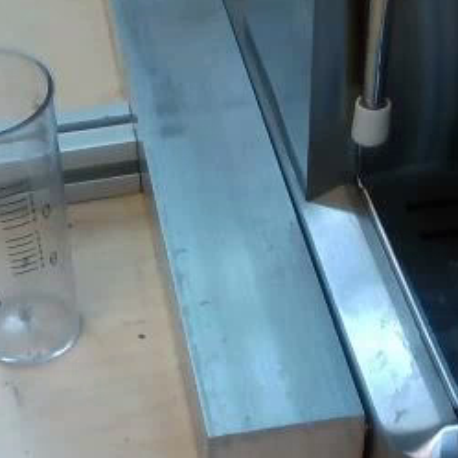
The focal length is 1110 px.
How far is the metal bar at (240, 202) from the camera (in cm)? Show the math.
Real size ≈ 5.2 cm
Endpoints: (154, 220), (288, 192)
Size in pixels = √((288 - 154)² + (220 - 192)²) = 137 px
Distance = focal length × real size / size in pixels = 1110 × 5.2 / 137 = 42.1 cm
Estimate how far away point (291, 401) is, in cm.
35.3
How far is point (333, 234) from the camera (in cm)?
40.3
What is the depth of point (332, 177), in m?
0.41
